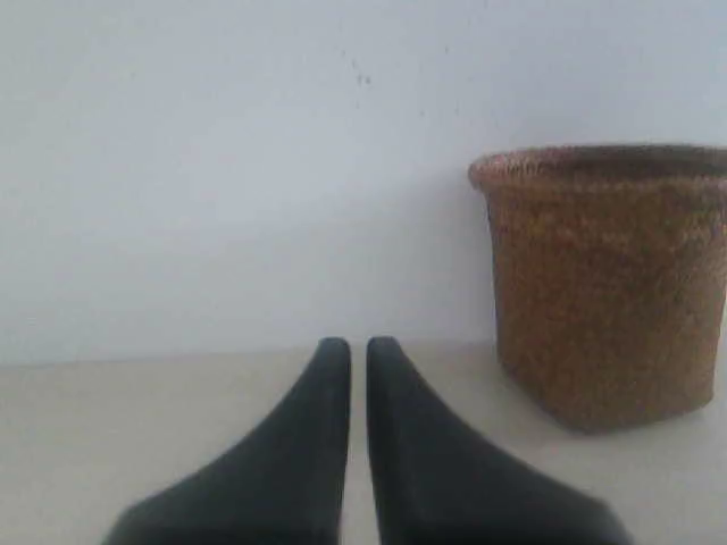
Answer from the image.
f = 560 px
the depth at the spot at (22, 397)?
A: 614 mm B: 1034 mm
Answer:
A
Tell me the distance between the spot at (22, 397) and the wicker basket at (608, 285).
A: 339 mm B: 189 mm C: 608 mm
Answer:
C
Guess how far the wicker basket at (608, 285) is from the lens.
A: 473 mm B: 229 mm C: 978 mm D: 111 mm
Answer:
A
